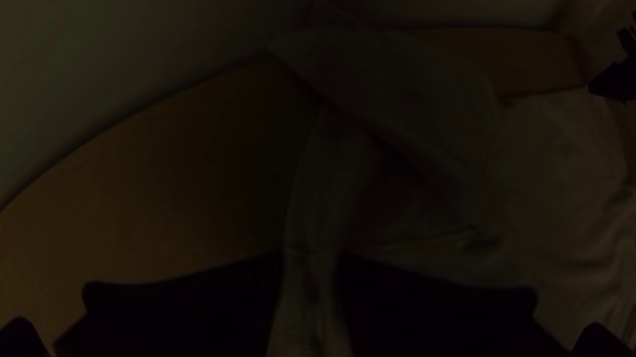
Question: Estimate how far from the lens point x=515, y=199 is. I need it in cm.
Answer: 13.9 centimeters.

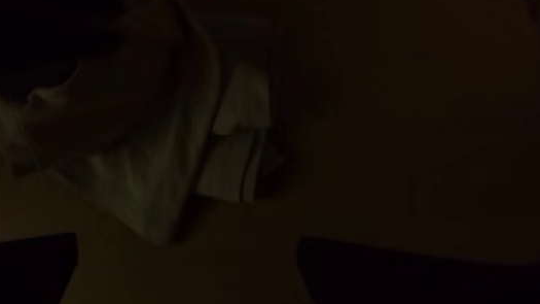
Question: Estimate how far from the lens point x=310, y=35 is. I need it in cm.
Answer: 28.4 centimeters.

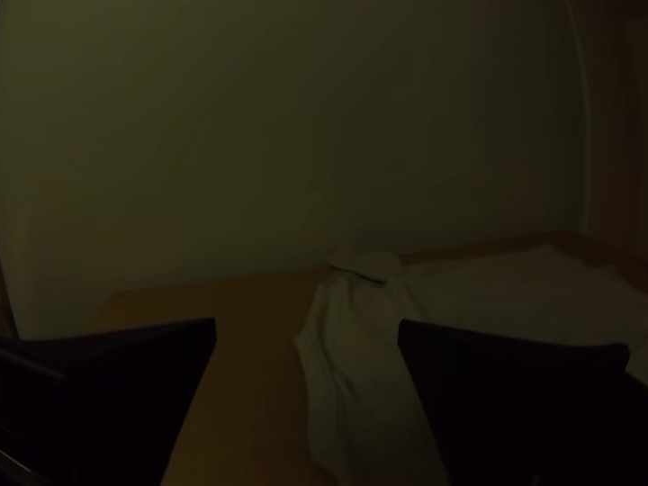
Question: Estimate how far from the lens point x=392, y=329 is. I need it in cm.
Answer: 35.9 centimeters.

